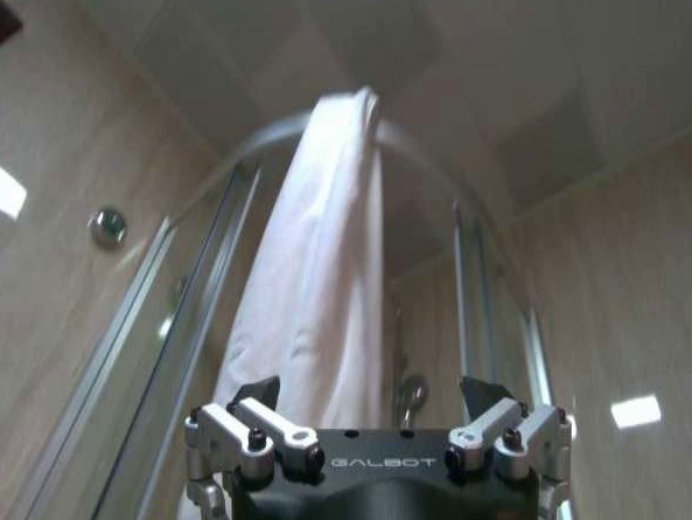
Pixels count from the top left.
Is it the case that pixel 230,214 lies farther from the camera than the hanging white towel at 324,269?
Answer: yep
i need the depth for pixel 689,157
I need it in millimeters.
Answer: 1087 millimeters
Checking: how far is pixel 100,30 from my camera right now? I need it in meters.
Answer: 1.233 meters
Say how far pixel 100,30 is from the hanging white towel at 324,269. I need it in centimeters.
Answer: 120.5 centimeters
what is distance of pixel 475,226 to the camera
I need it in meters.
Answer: 0.971 meters
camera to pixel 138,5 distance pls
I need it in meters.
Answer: 1.195 meters
